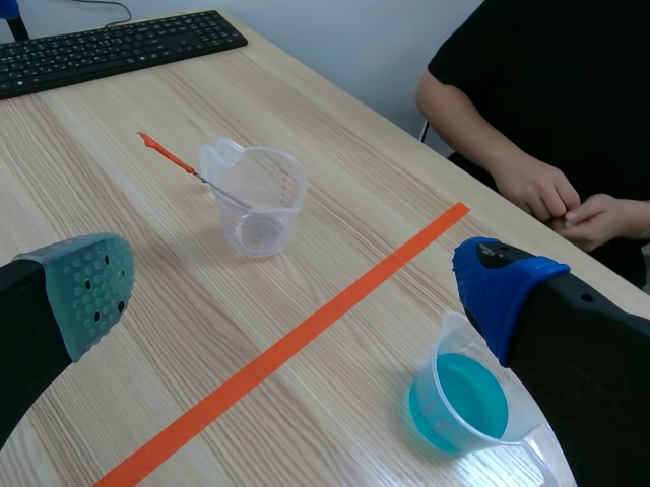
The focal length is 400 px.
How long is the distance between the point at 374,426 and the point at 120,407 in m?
0.208

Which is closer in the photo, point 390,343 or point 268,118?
point 390,343

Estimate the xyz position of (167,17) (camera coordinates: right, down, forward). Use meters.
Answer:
(-0.293, -0.400, 0.701)

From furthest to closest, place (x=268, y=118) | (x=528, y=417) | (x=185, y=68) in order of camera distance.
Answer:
(x=185, y=68), (x=268, y=118), (x=528, y=417)

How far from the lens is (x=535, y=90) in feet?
2.113

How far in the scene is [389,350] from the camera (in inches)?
15.11

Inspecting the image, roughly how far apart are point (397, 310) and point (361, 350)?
0.062 metres

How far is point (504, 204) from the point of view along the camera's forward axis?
0.548 metres

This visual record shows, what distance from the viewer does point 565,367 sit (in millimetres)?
76

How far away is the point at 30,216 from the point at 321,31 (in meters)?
0.661

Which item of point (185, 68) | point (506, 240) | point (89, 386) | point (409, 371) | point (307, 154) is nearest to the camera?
point (89, 386)

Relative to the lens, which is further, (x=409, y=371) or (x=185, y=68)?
(x=185, y=68)

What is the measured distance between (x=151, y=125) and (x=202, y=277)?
0.263 metres

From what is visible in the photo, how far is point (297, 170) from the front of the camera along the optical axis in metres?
0.404

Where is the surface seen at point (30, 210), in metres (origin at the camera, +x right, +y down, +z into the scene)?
(-0.322, -0.033, 0.420)

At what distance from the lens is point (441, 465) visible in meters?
0.325

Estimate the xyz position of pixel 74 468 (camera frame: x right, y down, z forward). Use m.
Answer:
(-0.187, 0.165, 0.286)

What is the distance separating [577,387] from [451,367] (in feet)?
0.984

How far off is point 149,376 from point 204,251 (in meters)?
0.139

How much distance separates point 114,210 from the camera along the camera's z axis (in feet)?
1.436

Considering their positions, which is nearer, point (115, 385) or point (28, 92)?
point (115, 385)

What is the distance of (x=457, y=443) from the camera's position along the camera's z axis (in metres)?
0.295

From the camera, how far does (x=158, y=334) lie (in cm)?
35.8
